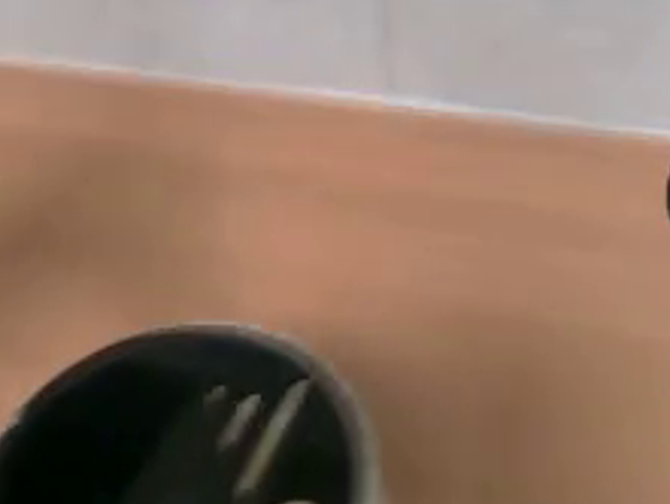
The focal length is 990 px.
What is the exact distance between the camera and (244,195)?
32.70 inches

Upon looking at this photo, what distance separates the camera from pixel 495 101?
820 millimetres

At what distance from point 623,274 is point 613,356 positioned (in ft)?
0.245

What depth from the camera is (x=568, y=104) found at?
797 mm

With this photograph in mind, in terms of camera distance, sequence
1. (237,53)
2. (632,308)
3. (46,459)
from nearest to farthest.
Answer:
(46,459) → (632,308) → (237,53)

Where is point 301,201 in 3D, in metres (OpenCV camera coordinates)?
(-0.030, -0.042, 0.813)

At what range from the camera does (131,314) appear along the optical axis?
73.2 centimetres

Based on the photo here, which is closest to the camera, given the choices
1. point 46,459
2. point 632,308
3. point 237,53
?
point 46,459

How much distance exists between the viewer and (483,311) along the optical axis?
689 millimetres

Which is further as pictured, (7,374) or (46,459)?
(7,374)

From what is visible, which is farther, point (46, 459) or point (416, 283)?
point (416, 283)

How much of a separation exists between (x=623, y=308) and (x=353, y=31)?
1.044ft

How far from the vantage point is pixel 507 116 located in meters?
0.824

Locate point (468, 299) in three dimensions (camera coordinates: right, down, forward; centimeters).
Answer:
(9.0, 3.1, 70.1)

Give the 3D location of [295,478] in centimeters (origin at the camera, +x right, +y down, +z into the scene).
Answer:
(-1.5, 8.2, 36.5)

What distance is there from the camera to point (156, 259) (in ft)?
2.566

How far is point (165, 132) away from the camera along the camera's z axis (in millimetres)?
915

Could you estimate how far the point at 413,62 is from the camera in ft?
2.717

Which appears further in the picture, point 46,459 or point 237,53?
point 237,53

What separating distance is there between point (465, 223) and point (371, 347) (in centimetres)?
14.1

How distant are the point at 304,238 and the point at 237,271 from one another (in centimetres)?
6.0

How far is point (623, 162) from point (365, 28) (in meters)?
0.230

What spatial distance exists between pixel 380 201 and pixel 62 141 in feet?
1.102
